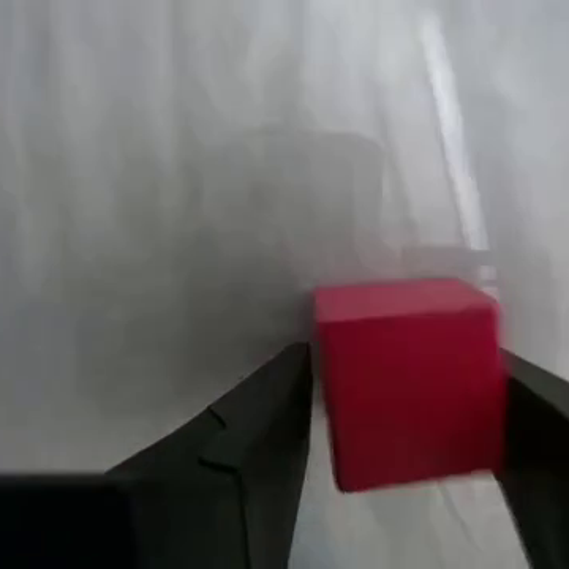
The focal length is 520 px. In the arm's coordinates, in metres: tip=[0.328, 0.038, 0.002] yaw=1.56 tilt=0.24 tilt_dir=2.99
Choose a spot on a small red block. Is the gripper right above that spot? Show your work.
Small red block: pixel (403, 380)
Spot straight below the gripper: (394, 371)
Error right in the image ~ -0.001 m
Error up in the image ~ 0.005 m
Image right, in the arm's axes = (cos(yaw), sin(yaw)) = (cos(1.56), sin(1.56)) = (0.011, 1.000)
Image up, in the arm's axes = (-sin(yaw), cos(yaw)) = (-1.000, 0.011)
Move = error right * image right + error up * image up = -0.001 * (0.011, 1.000) + 0.005 * (-1.000, 0.011) = (-0.005, -0.001) m
Target = tip + move = (0.328, 0.038) + (-0.005, -0.001) = (0.323, 0.037) m
Distance to move = sqrt((-0.005)**2 + (-0.001)**2) = 0.005 m
Lined up (within 0.02 m)? 0.005 < 0.02, so yes
